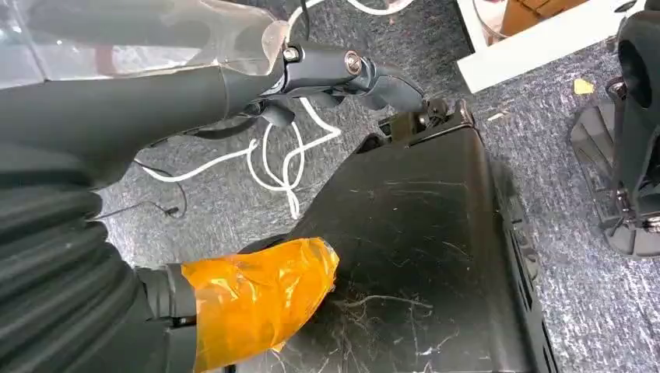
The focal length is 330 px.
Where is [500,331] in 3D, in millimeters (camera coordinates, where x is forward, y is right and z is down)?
(84, 42, 37)

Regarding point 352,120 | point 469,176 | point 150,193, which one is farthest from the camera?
point 150,193

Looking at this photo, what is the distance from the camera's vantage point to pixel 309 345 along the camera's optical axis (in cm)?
11.0

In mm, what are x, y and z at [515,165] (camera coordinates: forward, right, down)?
(612, 334, -41)

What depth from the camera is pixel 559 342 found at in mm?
602

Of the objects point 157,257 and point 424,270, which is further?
point 157,257

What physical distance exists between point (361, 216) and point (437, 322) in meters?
0.066

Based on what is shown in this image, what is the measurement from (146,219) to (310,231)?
1.174m

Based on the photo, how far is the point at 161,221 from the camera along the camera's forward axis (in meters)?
1.107

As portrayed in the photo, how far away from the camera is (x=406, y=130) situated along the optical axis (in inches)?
9.43

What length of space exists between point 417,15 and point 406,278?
705 millimetres

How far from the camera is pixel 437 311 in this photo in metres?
0.094

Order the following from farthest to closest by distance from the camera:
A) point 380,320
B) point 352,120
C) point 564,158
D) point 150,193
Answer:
1. point 150,193
2. point 352,120
3. point 564,158
4. point 380,320

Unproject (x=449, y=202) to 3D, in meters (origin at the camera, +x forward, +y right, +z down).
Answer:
(0.127, 0.044, 0.006)

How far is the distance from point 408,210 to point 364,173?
6.3 centimetres

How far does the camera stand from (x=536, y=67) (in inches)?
23.15

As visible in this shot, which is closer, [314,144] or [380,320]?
[380,320]

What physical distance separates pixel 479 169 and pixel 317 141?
0.661m

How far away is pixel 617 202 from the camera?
528mm

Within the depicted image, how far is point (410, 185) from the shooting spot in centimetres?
15.4

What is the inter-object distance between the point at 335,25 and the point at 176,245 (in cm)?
82.4

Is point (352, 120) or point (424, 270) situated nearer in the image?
point (424, 270)

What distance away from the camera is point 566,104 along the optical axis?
0.571m
